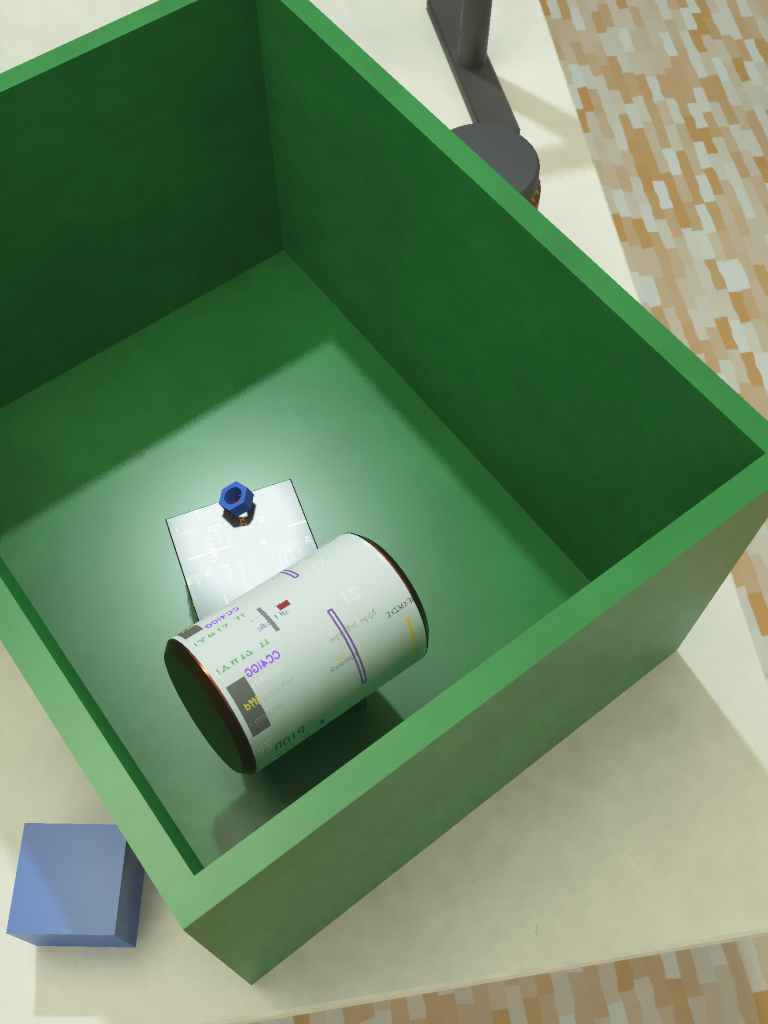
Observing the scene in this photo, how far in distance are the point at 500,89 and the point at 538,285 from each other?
0.391 m

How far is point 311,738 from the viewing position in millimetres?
607

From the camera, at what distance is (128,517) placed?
26.45 inches

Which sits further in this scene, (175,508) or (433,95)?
(433,95)

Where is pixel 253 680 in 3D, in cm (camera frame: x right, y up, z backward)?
(-5.8, -7.4, -47.7)

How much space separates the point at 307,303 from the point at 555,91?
286 millimetres

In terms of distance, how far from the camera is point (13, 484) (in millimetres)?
682

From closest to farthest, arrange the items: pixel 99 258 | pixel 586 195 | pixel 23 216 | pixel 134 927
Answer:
pixel 134 927
pixel 23 216
pixel 99 258
pixel 586 195

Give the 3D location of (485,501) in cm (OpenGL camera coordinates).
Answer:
(6.4, 0.7, -67.8)

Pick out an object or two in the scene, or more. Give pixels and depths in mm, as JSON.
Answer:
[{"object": "nut", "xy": [232, 494], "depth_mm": 602}, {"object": "can", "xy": [297, 651], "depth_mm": 487}]

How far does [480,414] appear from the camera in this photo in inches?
25.64

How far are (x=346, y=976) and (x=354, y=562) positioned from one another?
0.710ft

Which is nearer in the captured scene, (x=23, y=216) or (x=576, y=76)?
(x=23, y=216)

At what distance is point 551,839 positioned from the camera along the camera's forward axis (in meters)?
0.584

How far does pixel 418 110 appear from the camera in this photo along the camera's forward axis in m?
0.534

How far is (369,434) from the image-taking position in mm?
701

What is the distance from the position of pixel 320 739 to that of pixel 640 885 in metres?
0.188

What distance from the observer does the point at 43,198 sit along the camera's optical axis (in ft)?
1.983
